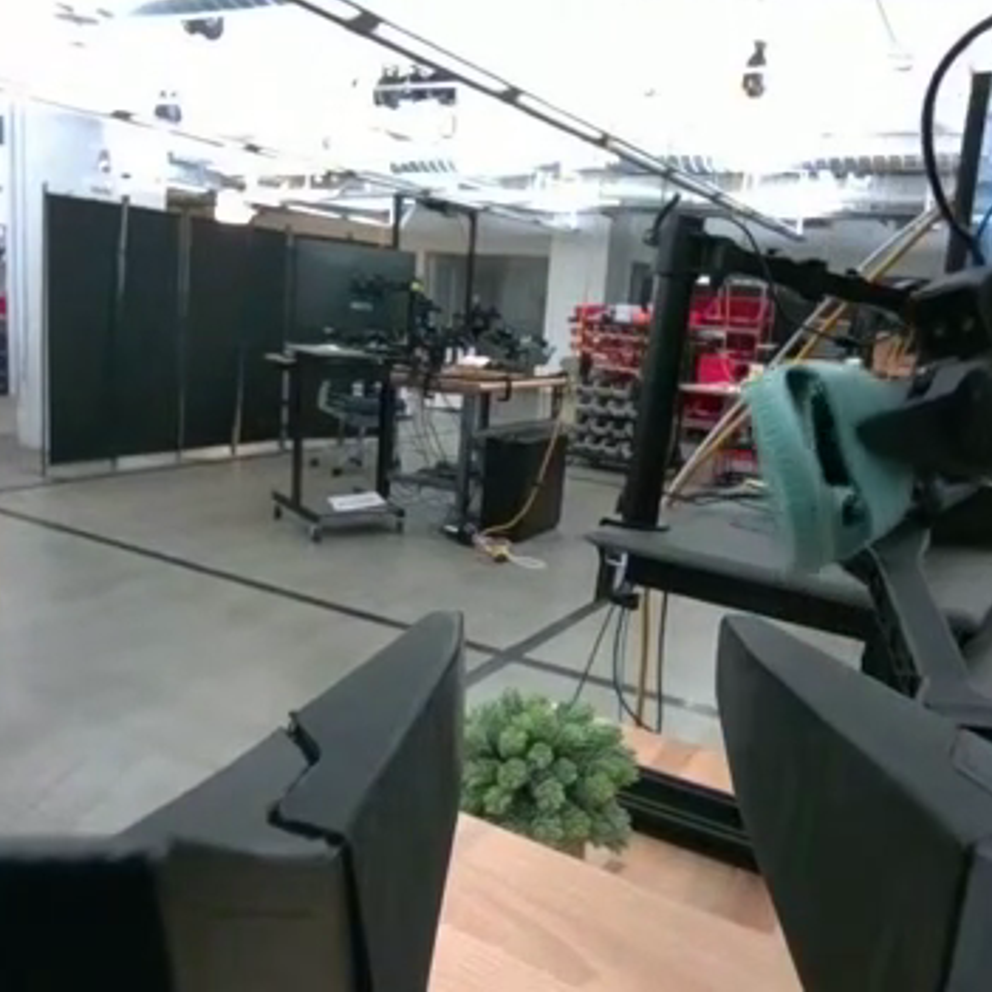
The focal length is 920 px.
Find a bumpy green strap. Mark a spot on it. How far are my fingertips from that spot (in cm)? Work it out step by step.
Where the fingertips would meet: pixel (596, 651), depth ≈ 11.0 cm
Bumpy green strap: pixel (837, 496), depth ≈ 46.3 cm
Ahead = object depth - fingertip depth = 46.3 - 11.0 = 35.3 cm
Right of the fingertips ≈ 15.6 cm
Down from the fingertips ≈ -1.7 cm
Total distance = sqrt(ahead^2 + right^2 + down^2) = sqrt(35.3^2 + 15.6^2 + (-1.7)^2) = 38.6 cm
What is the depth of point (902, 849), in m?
0.065
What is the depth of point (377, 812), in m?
0.064
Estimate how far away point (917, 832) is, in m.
0.064
